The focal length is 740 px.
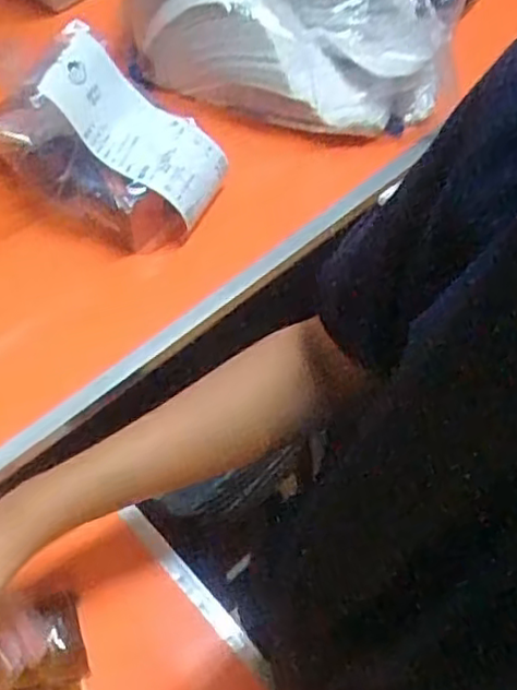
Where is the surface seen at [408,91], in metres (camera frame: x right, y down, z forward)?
(0.139, -0.236, 0.725)

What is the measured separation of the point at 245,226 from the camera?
76.8cm

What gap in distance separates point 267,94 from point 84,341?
296 mm

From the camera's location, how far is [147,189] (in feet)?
2.051

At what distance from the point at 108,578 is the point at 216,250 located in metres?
0.341

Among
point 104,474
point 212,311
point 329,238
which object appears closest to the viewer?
point 104,474

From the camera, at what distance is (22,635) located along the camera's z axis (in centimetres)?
51.4

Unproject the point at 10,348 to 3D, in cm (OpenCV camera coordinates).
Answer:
(-23.9, 0.4, 69.6)

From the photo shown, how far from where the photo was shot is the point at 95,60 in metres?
0.617

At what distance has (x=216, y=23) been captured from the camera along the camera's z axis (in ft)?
2.282

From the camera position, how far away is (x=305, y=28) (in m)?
0.720

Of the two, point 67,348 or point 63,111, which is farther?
point 67,348

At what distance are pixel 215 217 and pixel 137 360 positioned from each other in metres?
0.213

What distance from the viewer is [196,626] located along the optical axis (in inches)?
22.75

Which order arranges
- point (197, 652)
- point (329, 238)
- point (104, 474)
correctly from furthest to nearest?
1. point (329, 238)
2. point (197, 652)
3. point (104, 474)

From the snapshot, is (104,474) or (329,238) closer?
(104,474)

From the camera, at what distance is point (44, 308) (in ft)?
2.264

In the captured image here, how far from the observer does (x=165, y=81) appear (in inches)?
28.99

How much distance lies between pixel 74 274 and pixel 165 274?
95 millimetres

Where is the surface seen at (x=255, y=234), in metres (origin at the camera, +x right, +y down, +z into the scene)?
(-0.004, -0.114, 0.776)

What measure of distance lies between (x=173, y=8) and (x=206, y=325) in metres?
0.314

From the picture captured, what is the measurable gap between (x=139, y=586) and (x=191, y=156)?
1.222ft
